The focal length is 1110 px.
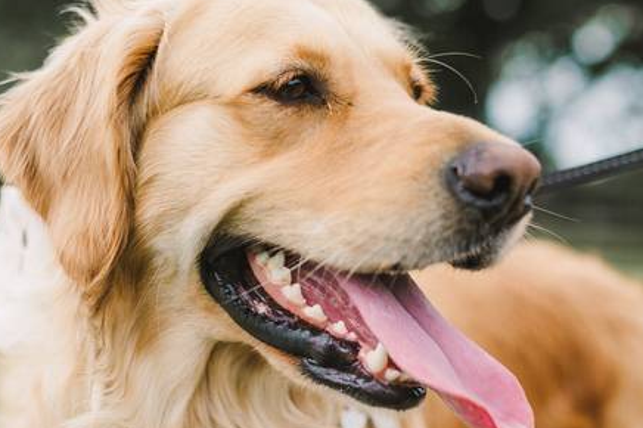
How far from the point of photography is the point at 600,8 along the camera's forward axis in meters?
28.2

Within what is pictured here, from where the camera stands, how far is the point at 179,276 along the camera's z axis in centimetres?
216

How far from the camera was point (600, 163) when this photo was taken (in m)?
2.59

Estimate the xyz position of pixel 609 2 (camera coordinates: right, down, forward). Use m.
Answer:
(7.26, -5.34, 28.48)

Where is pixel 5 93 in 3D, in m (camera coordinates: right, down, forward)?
(-0.69, -0.26, 2.38)

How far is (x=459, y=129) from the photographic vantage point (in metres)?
1.99

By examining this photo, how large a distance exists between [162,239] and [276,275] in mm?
243

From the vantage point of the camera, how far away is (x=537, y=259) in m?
3.16

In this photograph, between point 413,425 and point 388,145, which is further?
point 413,425

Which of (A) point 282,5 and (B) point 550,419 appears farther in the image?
(B) point 550,419

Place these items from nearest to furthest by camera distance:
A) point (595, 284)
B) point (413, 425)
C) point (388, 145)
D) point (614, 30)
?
1. point (388, 145)
2. point (413, 425)
3. point (595, 284)
4. point (614, 30)

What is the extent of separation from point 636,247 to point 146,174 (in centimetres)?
2456

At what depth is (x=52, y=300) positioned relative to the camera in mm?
2293

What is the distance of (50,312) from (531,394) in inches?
48.5

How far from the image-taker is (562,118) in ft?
97.3

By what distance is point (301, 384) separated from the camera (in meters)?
2.02

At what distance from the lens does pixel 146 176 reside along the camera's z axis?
7.30ft

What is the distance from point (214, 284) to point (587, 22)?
1074 inches

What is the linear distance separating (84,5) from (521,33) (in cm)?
2738

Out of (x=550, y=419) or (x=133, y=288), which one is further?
(x=550, y=419)

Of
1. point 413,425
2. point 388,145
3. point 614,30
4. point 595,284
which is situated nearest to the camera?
point 388,145

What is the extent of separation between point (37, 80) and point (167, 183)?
1.30 ft

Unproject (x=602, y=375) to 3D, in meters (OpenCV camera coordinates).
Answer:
(0.74, 0.43, 2.97)
